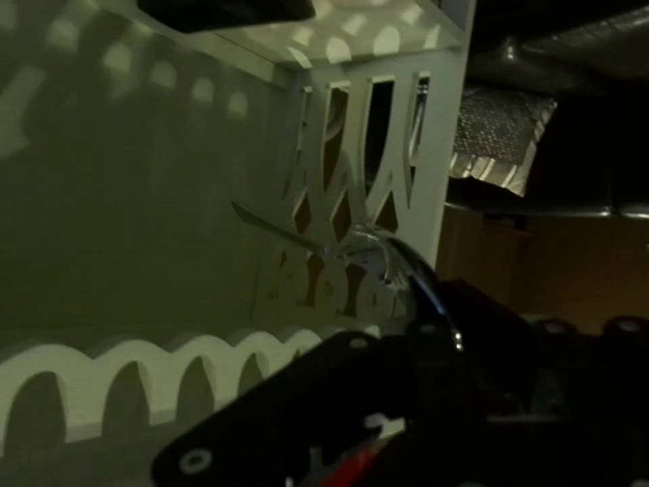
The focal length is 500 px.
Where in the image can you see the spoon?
(281,233)

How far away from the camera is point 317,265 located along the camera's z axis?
535mm

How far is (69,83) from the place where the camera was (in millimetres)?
434

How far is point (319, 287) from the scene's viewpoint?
0.53 meters

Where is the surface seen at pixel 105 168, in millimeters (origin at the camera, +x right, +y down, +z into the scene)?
(-197, -67, 460)

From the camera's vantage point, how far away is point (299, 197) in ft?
1.81

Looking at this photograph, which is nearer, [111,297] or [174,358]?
[174,358]

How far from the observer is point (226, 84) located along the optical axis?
1.778 ft

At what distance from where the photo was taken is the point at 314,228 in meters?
0.53

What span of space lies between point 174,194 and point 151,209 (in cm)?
2.8

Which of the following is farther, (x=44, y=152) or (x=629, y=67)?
(x=629, y=67)

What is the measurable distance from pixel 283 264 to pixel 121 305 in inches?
6.74

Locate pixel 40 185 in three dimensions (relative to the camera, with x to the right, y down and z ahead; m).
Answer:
(-0.233, -0.048, 0.425)

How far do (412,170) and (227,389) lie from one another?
0.27m

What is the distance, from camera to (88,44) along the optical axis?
44.1cm

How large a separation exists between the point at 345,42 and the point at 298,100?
5.12 inches

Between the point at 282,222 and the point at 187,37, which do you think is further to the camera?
the point at 282,222

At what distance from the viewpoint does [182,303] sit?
1.722 ft
